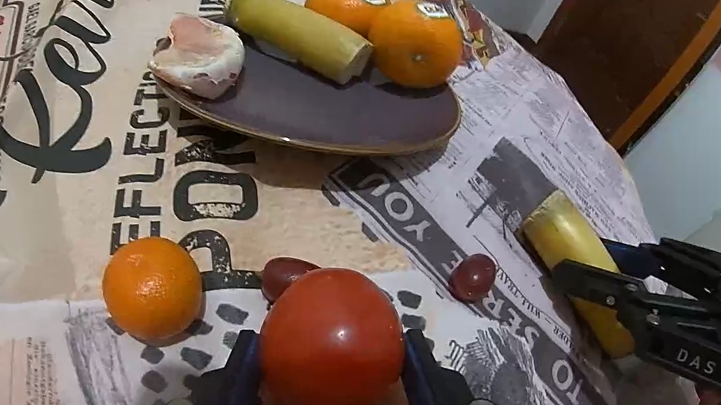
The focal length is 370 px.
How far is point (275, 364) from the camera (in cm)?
10.1
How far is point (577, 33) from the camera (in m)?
1.400
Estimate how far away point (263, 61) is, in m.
0.213
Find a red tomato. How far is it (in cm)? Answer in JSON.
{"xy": [330, 339], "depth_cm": 9.7}
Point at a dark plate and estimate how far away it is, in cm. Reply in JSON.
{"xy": [277, 101], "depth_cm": 19.1}
